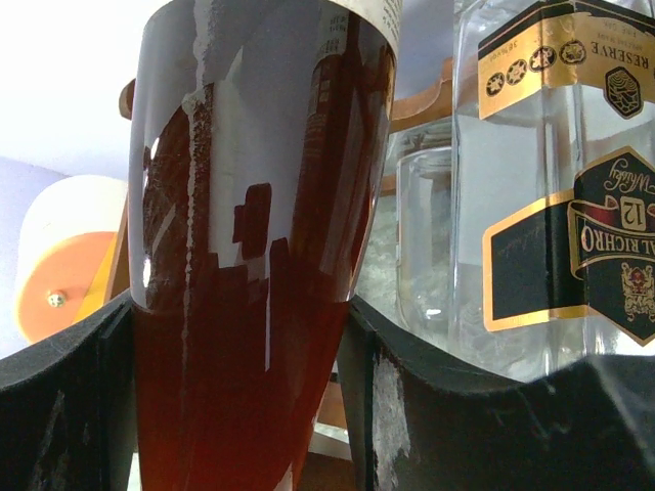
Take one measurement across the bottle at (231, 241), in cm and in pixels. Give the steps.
True span ≈ 6.1 cm
Opposite edges: (130, 234), (361, 252)
Span in the image = sqrt((361 - 130)^2 + (252 - 234)^2) = 232 px
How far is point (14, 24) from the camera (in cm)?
45.0
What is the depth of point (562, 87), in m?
0.160
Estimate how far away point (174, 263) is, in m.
0.107
